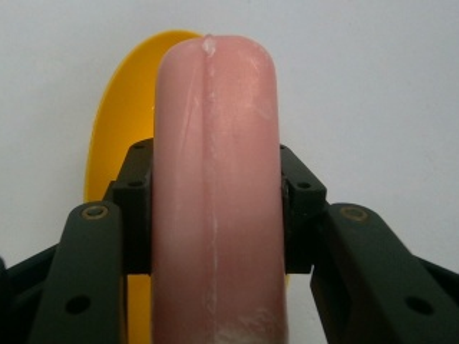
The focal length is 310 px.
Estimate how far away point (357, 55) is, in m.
0.185
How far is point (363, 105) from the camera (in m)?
0.178
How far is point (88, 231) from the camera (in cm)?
6.8
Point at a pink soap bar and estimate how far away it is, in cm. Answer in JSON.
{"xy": [218, 288], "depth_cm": 5.8}
